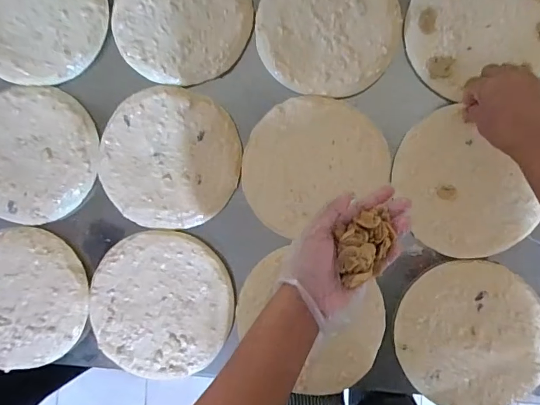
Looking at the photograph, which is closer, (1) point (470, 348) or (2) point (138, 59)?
(1) point (470, 348)

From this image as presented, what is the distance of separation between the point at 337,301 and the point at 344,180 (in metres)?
0.197

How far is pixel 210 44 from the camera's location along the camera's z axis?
0.554 metres

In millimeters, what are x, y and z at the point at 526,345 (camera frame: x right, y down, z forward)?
(344, 192, 493)

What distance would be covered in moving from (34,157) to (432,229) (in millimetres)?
582

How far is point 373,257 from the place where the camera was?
38.4cm

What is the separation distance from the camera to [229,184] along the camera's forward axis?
0.569 metres

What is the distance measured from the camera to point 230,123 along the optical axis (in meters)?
0.563

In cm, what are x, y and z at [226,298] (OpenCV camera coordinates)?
(-5.8, 13.5, 57.1)

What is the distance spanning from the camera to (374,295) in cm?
53.1

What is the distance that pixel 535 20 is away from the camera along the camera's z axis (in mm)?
468

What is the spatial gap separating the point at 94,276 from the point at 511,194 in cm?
59.4

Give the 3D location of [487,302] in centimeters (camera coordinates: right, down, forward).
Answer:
(29.6, 13.5, 50.2)

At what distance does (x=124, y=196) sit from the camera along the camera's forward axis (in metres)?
0.581

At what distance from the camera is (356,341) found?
0.527 meters

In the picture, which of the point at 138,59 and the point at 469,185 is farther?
the point at 138,59

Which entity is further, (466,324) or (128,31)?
(128,31)

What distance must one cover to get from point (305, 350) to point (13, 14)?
63.6cm

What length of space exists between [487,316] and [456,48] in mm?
369

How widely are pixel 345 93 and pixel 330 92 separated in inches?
0.88

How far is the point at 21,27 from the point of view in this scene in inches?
23.89
